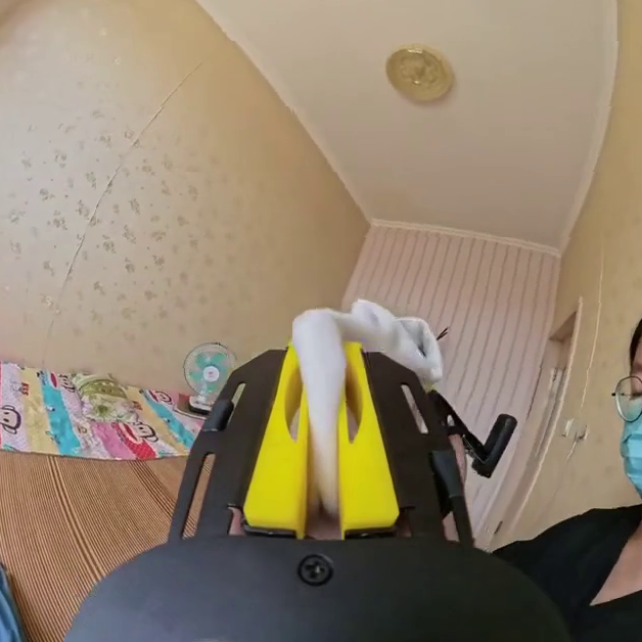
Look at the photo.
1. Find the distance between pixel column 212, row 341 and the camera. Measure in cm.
198
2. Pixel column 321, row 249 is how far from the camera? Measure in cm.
277
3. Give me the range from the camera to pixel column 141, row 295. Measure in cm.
152
